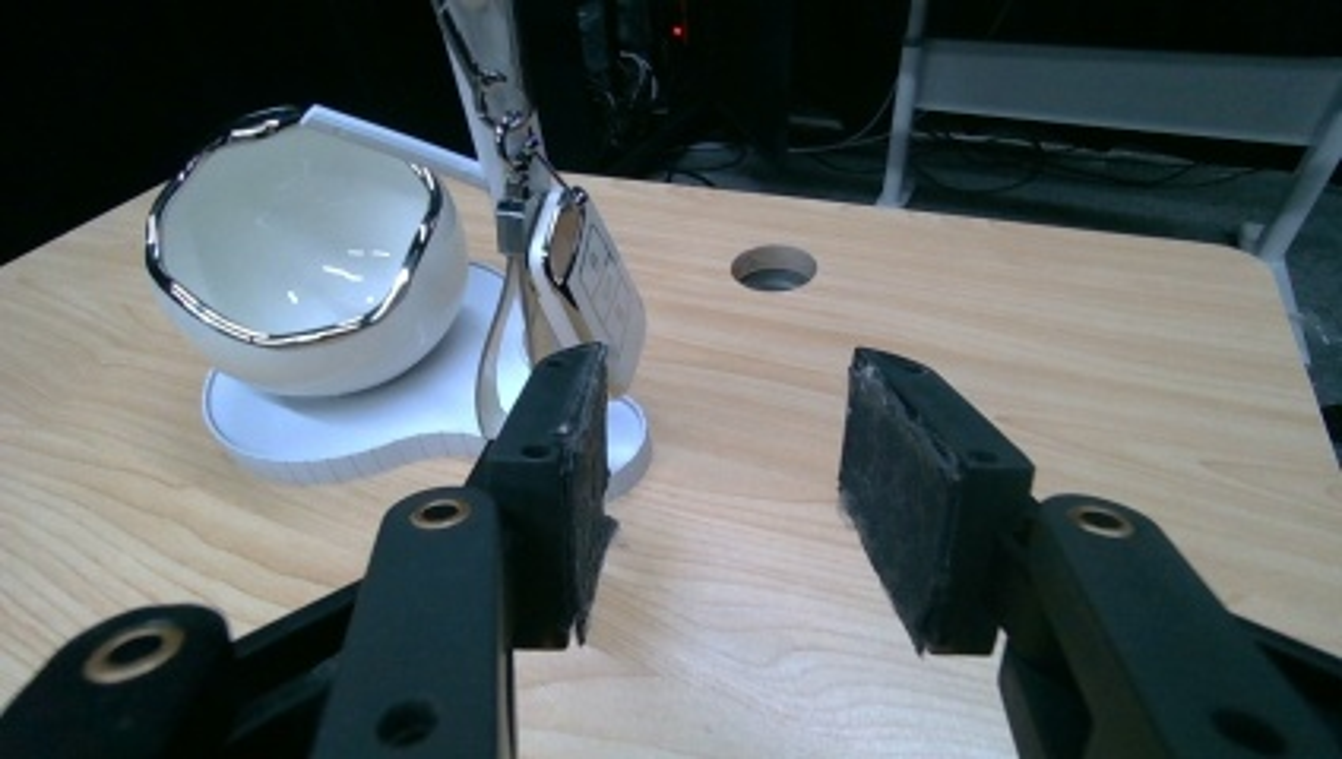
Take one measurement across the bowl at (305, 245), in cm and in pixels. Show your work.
Actual span ~ 13.4 cm
Edge pixels: (160, 198), (446, 326)
Span in the image = sqrt((446 - 160)**2 + (326 - 198)**2) = 313 px
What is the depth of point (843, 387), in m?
0.33
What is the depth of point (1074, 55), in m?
1.33
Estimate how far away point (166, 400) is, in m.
0.37
